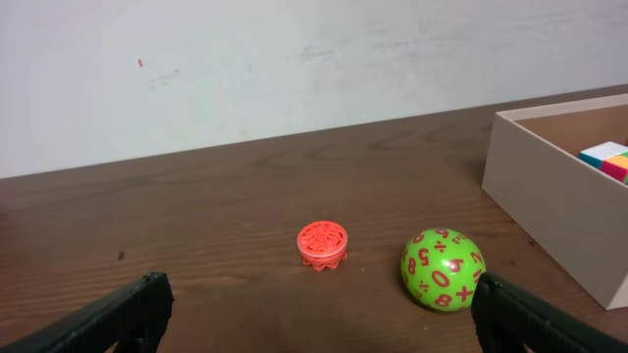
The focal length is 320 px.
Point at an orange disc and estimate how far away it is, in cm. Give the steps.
Pixel: (321, 239)
Endpoints: (297, 245), (346, 245)
Span in pixels = 346 - 297 = 49 px
Actual span ≈ 4.9 cm
Distance from the camera = focal length * actual span / span in pixels = 320 * 4.9 / 49 = 32.0 cm
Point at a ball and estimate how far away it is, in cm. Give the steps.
Pixel: (444, 266)
Endpoints: (425, 304), (457, 231)
Span in pixels = sqrt((457 - 425)^2 + (304 - 231)^2) = 80 px
Actual span ≈ 6.2 cm
Distance from the camera = focal length * actual span / span in pixels = 320 * 6.2 / 80 = 24.8 cm
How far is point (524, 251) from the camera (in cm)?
31.0
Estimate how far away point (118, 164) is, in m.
0.583
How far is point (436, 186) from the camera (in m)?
0.418
